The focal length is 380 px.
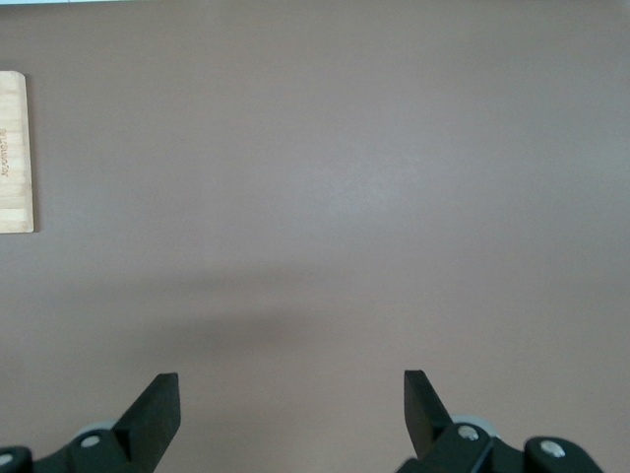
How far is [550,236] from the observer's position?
0.604 m

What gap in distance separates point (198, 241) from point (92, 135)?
0.231m

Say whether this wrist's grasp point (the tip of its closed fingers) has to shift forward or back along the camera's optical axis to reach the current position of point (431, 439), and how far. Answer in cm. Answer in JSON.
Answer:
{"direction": "back", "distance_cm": 4.7}

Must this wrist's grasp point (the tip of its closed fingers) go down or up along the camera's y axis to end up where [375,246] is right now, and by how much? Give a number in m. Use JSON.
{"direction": "up", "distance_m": 0.046}

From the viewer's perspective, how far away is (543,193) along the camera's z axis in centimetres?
60.1

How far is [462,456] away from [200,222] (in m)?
0.547

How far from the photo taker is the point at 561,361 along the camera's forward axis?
0.612m

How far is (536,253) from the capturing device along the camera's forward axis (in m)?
0.604

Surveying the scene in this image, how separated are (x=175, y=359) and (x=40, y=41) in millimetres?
528

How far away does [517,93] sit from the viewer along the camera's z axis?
59.4 cm

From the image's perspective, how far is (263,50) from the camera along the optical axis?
58.3cm

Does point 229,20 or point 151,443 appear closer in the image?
point 151,443

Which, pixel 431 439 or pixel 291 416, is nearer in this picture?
pixel 431 439

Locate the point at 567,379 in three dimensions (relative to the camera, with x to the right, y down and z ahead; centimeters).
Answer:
(40.6, 23.0, 61.3)

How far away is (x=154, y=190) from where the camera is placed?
0.587m

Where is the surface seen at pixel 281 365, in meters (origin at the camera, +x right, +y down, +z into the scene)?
(-0.058, 0.201, 0.602)

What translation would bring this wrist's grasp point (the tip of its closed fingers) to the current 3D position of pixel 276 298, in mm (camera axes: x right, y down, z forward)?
(-54, 34, 434)

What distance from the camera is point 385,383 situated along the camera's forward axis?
0.607 metres

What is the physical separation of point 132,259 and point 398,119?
1.533ft

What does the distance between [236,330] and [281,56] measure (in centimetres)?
43.1

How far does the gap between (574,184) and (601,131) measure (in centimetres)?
9.4

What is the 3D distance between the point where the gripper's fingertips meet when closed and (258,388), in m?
0.481

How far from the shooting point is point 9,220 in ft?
1.858

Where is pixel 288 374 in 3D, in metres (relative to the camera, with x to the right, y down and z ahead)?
(-0.045, 0.217, 0.603)

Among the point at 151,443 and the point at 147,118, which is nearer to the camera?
the point at 151,443
